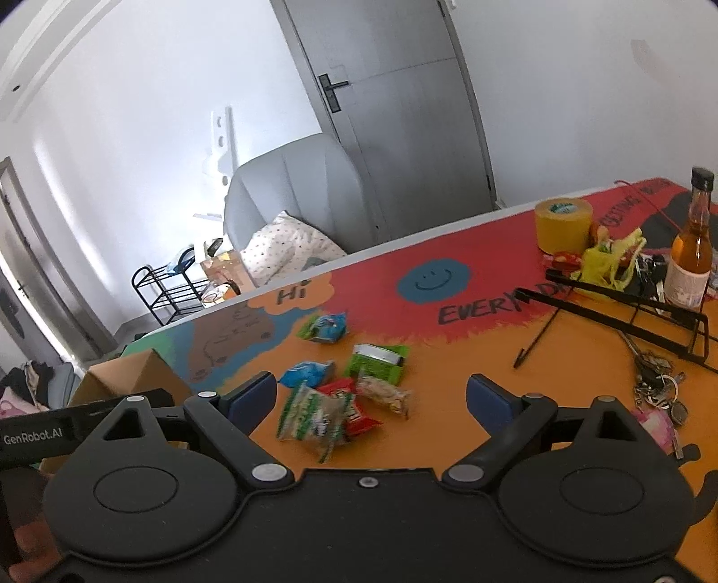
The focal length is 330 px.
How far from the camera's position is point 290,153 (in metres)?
1.020

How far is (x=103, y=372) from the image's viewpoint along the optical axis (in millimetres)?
337

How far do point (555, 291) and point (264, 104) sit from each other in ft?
6.057

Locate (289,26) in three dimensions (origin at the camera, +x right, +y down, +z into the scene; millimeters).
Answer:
(-430, -1461, 1344)

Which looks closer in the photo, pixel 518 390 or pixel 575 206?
pixel 518 390

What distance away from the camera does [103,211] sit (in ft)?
6.206

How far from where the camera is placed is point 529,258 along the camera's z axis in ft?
1.294

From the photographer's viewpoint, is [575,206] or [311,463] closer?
[311,463]

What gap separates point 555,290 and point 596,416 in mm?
306

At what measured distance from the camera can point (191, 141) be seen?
1.686 metres

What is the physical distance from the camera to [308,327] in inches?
15.70

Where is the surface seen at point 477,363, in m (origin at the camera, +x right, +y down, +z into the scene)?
(0.102, 0.063, 0.299)

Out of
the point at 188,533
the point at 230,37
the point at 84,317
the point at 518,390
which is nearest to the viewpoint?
the point at 188,533

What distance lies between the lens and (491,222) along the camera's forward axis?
499 millimetres

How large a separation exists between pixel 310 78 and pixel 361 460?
1.867m

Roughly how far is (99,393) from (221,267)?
157.7cm

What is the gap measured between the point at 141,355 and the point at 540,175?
142.7 centimetres

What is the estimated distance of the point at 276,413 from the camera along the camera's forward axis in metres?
0.331

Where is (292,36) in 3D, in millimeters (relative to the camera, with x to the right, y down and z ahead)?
(-412, -1407, 1381)

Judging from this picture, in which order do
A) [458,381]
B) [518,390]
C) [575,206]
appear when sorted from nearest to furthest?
[518,390]
[458,381]
[575,206]

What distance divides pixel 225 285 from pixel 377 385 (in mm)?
1770

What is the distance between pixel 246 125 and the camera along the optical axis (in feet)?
5.466

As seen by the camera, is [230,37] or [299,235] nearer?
[299,235]
